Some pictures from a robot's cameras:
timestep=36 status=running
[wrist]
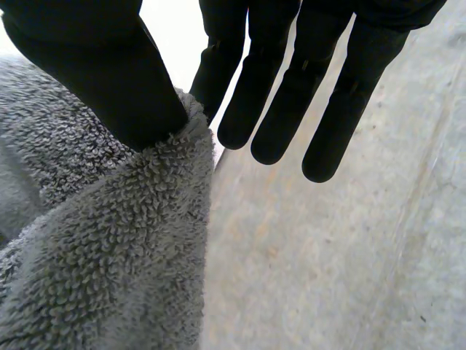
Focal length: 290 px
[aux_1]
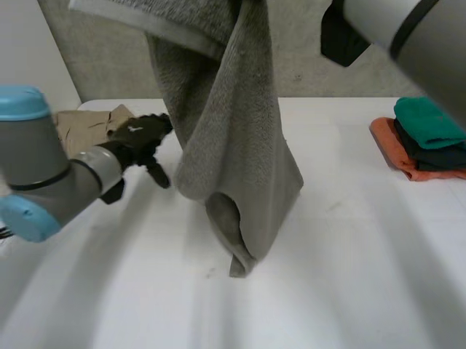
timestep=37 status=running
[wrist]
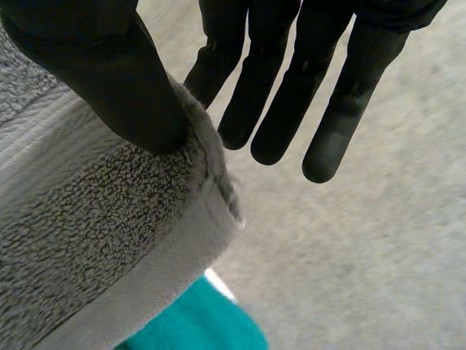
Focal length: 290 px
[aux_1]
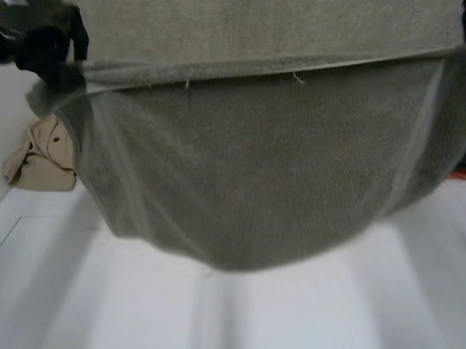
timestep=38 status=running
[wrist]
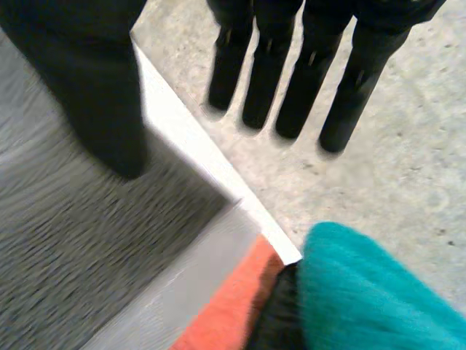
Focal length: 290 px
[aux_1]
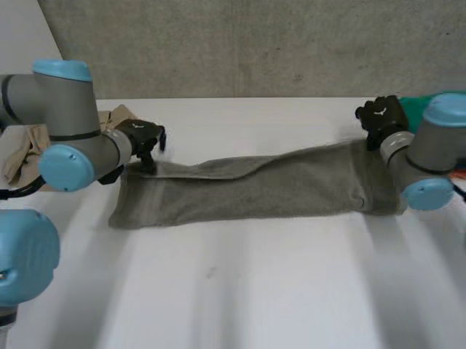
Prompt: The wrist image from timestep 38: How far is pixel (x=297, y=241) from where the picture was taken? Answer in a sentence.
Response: The depth of pixel (x=297, y=241) is 523 millimeters.

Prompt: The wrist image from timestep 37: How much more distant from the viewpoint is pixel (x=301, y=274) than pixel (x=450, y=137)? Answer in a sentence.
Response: Compared with pixel (x=450, y=137), pixel (x=301, y=274) is farther from the lens by 135 millimeters.

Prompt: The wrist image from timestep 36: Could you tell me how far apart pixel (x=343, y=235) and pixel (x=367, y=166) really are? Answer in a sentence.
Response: Pixel (x=367, y=166) lies at a distance from pixel (x=343, y=235) of about 170 millimeters.

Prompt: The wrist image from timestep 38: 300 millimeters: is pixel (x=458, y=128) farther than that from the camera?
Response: yep

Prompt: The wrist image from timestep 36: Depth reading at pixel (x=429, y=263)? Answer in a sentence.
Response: The range from the camera to pixel (x=429, y=263) is 528 millimeters.

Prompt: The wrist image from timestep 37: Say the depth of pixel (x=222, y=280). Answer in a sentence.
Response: The estimated depth of pixel (x=222, y=280) from the camera is 748 millimeters.

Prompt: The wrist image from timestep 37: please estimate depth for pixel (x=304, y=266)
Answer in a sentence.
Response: Pixel (x=304, y=266) appears at a camera distance of 686 millimeters.

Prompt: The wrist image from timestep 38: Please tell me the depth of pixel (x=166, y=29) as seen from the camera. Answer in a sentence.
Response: Pixel (x=166, y=29) lies at roughly 496 millimeters from the camera.

